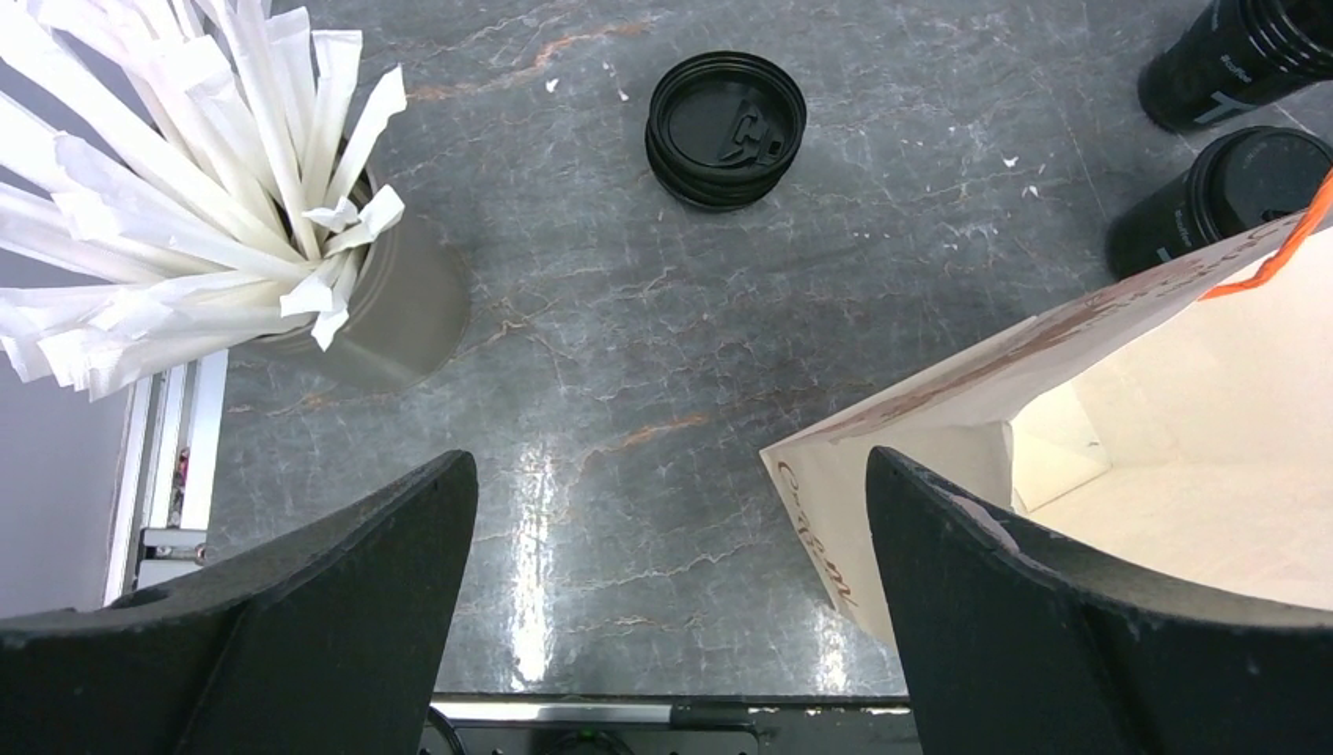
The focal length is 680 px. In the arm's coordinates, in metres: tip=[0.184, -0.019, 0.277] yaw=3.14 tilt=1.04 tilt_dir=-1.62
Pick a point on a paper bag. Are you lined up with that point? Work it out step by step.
Paper bag: at (1126, 420)
Spot straight below the gripper: (642, 477)
Error right in the image: about 0.291 m
Error up in the image: about 0.029 m
Image right, in the arm's axes = (cos(yaw), sin(yaw)) = (cos(3.14), sin(3.14)) = (-1.000, 0.002)
Image up, in the arm's axes = (-sin(yaw), cos(yaw)) = (-0.002, -1.000)
Move = error right * image right + error up * image up = 0.291 * (-1.000, 0.002) + 0.029 * (-0.002, -1.000) = (-0.291, -0.028) m
Target = tip + move = (0.184, -0.019) + (-0.291, -0.028) = (-0.107, -0.047) m
Distance to move = sqrt((-0.291)^2 + (-0.028)^2) = 0.292 m
Lined up (within 0.02 m)? 0.292 >= 0.02, so no
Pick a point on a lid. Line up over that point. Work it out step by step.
Lid: at (723, 129)
Spot straight below the gripper: (642, 477)
Error right in the image: about 0.049 m
Error up in the image: about 0.207 m
Image right, in the arm's axes = (cos(yaw), sin(yaw)) = (cos(3.14), sin(3.14)) = (-1.000, 0.002)
Image up, in the arm's axes = (-sin(yaw), cos(yaw)) = (-0.002, -1.000)
Move = error right * image right + error up * image up = 0.049 * (-1.000, 0.002) + 0.207 * (-0.002, -1.000) = (-0.049, -0.207) m
Target = tip + move = (0.184, -0.019) + (-0.049, -0.207) = (0.135, -0.226) m
Distance to move = sqrt((-0.049)^2 + (-0.207)^2) = 0.213 m
Already lined up (within 0.02 m)? 0.213 >= 0.02, so no
